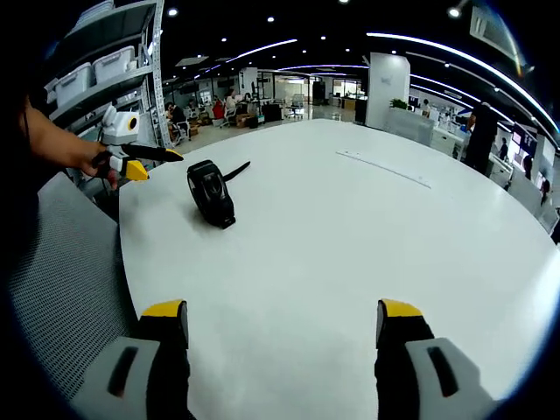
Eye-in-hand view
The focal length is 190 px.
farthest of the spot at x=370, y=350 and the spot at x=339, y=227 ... The spot at x=339, y=227.
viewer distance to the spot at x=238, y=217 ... 0.283 m.
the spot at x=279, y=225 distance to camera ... 0.267 m.
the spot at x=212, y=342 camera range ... 0.136 m.
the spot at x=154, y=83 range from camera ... 0.624 m.
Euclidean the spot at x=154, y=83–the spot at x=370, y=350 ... 1.262 m.
